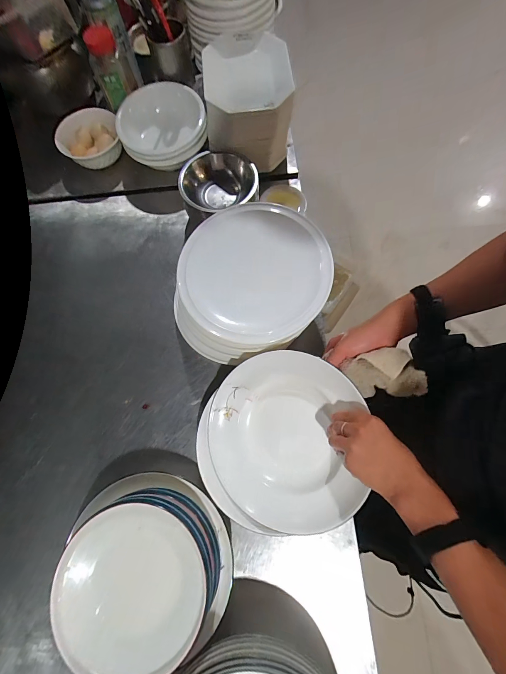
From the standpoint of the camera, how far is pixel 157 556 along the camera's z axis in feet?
1.547

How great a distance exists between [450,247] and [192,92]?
1602 mm

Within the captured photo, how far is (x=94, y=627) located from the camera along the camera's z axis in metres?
0.422

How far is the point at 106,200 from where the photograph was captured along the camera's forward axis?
0.804m

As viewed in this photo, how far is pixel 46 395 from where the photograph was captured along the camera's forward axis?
64.5 cm

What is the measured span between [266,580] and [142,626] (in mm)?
217

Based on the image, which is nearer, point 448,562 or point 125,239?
point 448,562

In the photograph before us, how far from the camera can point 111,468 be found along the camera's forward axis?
59.8 centimetres

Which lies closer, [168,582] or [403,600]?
[168,582]

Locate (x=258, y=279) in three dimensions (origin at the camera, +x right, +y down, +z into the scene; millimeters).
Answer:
(10, -113, 571)

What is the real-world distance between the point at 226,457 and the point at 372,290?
4.394 ft

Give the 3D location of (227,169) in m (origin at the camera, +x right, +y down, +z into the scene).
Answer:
(-0.061, -0.399, 0.692)

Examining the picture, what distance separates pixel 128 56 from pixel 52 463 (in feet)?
3.421

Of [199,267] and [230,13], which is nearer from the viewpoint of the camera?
[199,267]

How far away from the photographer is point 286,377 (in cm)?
53.8

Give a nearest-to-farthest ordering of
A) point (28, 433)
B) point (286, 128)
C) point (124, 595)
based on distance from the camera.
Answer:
1. point (124, 595)
2. point (28, 433)
3. point (286, 128)

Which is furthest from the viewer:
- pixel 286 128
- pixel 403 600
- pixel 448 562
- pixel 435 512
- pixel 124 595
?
pixel 403 600

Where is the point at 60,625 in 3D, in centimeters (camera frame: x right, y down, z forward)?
(-27.3, 41.0, 41.3)

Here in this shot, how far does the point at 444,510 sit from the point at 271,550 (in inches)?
14.19

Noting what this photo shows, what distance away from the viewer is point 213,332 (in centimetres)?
54.6

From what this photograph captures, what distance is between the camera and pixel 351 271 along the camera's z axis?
1581mm

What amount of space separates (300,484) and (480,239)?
1.897 metres

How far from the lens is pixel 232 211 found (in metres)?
0.603
